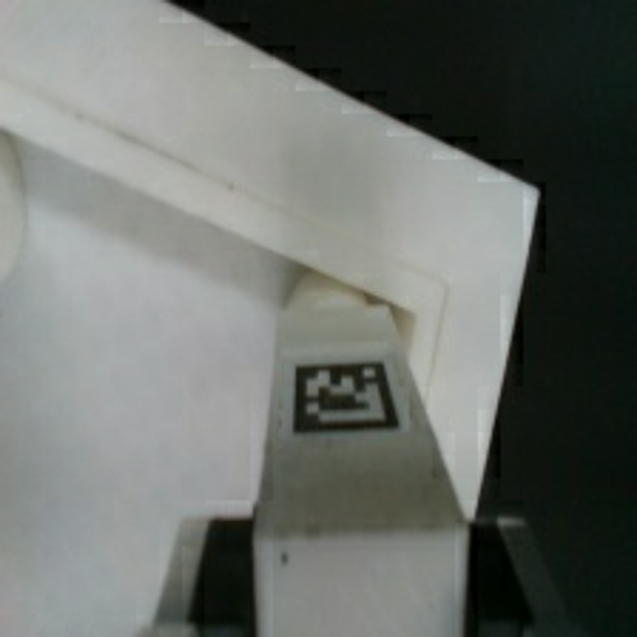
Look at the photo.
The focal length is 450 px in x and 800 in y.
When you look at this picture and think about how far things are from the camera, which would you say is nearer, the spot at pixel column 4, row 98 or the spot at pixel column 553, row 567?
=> The spot at pixel column 4, row 98
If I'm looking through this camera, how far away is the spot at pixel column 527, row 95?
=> 150 millimeters
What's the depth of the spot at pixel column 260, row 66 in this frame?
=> 117 millimeters
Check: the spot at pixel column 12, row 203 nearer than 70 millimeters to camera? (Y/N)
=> N
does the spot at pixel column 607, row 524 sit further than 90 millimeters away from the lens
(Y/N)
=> Y
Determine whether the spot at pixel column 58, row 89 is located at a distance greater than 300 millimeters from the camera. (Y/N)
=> N
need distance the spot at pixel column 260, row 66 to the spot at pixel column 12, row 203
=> 82 millimeters
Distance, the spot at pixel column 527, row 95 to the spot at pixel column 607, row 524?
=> 100 millimeters
